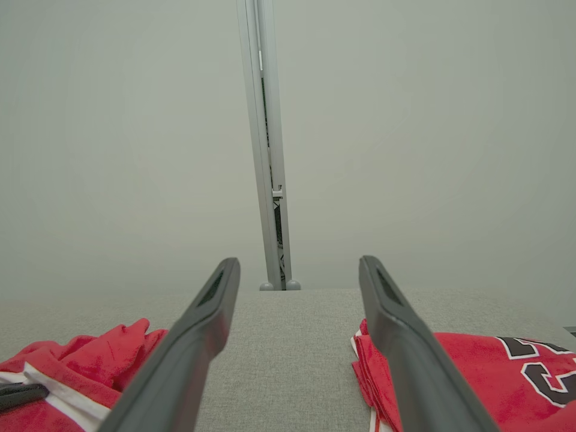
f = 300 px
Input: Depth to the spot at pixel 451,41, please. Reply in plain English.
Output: The spot at pixel 451,41 sits about 0.620 m away.
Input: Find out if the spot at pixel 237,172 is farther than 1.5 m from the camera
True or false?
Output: False.
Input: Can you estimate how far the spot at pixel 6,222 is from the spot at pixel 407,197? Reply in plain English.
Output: They're about 1.042 m apart.
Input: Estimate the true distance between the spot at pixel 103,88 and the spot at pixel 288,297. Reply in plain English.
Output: Around 0.629 m, point to point.
